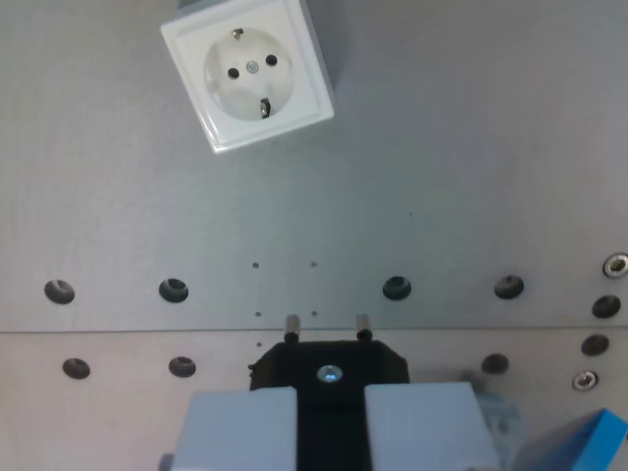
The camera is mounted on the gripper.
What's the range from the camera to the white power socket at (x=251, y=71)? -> About 279mm
